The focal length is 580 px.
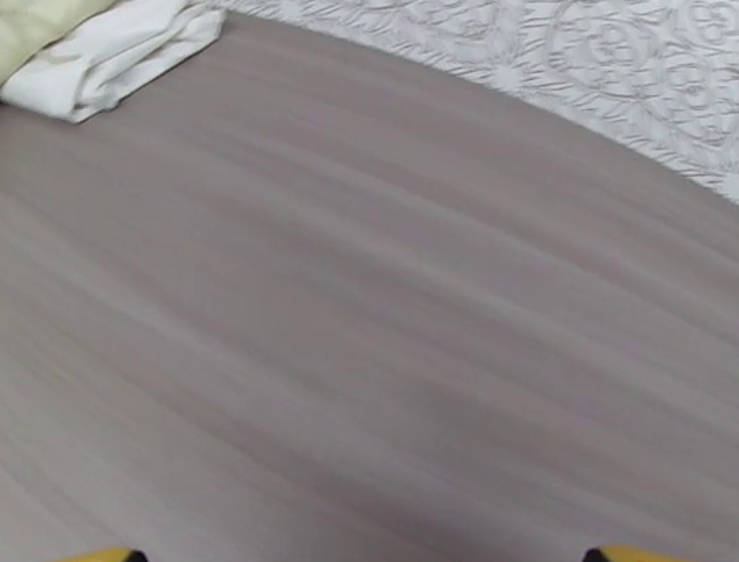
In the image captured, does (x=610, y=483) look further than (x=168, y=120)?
No

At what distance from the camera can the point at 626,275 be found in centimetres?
35.3

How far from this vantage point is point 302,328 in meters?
0.295

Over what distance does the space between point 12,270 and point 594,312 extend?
35.4cm

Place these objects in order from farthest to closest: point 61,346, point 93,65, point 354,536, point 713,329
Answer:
point 93,65 → point 713,329 → point 61,346 → point 354,536

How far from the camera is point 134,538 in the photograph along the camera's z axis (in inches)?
8.29

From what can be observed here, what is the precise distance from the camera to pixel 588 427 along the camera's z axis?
0.273 meters

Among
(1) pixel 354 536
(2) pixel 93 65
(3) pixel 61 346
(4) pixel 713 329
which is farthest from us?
(2) pixel 93 65

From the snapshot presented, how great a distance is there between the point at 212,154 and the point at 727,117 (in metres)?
0.434

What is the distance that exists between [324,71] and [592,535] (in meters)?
0.414

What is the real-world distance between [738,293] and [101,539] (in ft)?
1.408

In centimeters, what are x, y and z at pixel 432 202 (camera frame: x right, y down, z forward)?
(4.1, -5.2, 37.4)

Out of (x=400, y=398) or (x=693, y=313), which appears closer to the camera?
(x=400, y=398)

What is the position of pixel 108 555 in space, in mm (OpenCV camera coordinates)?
(-45, 46, 81)

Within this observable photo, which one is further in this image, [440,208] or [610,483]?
[440,208]

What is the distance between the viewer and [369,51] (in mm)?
516

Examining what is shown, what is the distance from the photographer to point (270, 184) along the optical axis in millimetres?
368

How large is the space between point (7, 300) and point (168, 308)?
104 millimetres

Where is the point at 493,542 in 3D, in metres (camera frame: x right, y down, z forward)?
(0.054, 0.114, 0.229)

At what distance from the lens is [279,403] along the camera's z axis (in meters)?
0.265

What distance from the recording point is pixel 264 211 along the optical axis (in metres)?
0.351

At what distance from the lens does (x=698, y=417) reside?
0.930 feet

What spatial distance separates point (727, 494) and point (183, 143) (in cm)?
41.8
